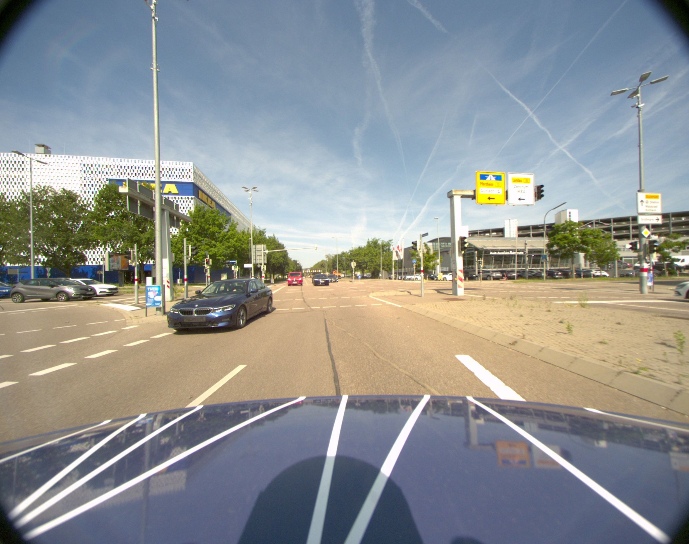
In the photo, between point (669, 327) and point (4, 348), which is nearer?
point (669, 327)

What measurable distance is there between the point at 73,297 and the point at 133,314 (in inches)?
365

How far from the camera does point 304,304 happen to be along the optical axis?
13.1 meters

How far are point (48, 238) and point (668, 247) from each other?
299 feet

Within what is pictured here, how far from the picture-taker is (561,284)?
26.1 metres

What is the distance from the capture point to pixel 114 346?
6.06 metres

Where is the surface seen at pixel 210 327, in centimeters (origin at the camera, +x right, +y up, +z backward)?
(-342, -132, -610)

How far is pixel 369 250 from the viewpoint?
73.6m

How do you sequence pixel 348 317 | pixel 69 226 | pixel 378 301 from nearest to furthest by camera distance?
pixel 348 317 → pixel 378 301 → pixel 69 226

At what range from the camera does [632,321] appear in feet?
19.6

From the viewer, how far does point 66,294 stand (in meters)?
15.7

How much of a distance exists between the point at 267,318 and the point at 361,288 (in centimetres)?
1496

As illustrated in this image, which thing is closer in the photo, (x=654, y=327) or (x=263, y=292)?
(x=654, y=327)

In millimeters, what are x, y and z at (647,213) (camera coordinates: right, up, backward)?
(18104, 3658, -14497)

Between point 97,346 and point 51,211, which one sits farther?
point 51,211

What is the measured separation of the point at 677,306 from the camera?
9.51 m

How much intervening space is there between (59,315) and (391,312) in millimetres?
15231

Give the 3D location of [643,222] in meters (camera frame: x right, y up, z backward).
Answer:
(17.84, 3.14, -14.48)

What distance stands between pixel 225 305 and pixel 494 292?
1677 cm

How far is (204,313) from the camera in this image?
6190 mm

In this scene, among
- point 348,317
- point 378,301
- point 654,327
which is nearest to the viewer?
point 654,327

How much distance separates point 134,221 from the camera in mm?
44129

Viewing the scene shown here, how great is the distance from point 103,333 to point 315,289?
54.3 feet
